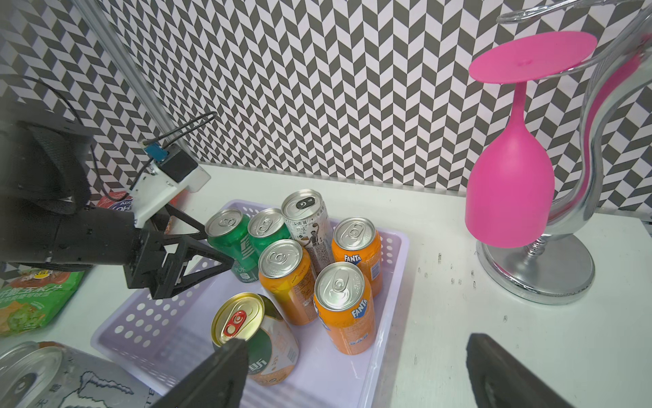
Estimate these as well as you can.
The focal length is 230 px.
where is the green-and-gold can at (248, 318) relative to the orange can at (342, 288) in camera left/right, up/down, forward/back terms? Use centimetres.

left: 9.7, then down: 2.7, then back: 0.5

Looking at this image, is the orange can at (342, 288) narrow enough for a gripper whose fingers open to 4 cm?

No.

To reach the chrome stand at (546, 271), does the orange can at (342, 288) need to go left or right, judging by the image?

right

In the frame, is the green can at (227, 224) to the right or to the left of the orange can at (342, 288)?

left

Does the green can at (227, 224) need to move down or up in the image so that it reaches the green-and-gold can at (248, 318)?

down

